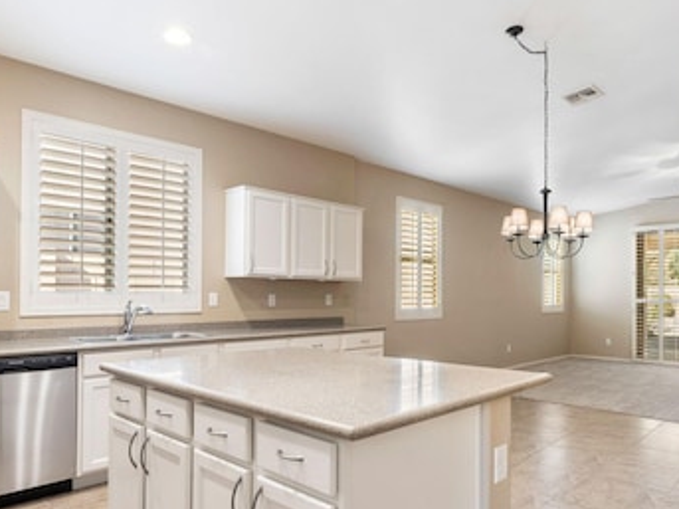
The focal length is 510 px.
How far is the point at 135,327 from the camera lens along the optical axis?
4.25 metres

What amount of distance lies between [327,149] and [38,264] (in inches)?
113

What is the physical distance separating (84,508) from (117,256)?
180 centimetres

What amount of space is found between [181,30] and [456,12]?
5.56 feet

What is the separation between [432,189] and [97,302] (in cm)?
432

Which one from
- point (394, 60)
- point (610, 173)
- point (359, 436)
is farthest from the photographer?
point (610, 173)

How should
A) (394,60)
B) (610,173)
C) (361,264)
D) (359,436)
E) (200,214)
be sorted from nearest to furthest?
(359,436)
(394,60)
(200,214)
(361,264)
(610,173)

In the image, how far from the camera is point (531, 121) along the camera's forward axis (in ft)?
15.7

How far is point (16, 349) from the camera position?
321 centimetres

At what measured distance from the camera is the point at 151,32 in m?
3.47

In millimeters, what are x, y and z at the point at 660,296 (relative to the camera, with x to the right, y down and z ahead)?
(5588, 715, 8119)

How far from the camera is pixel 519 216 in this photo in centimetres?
418

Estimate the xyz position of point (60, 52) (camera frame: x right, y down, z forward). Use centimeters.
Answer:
(-176, -129, 374)

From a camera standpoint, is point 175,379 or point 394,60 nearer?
point 175,379

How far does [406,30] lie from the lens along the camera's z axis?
332 cm

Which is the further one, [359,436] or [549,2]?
[549,2]

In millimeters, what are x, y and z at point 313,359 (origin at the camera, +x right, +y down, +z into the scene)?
(-110, 531, 2590)

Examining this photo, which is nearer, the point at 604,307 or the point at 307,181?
the point at 307,181

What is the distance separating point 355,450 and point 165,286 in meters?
3.43

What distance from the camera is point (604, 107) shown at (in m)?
4.45

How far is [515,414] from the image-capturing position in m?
4.90

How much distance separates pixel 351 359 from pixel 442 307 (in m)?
4.53

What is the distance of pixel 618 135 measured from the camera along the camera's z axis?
515 cm
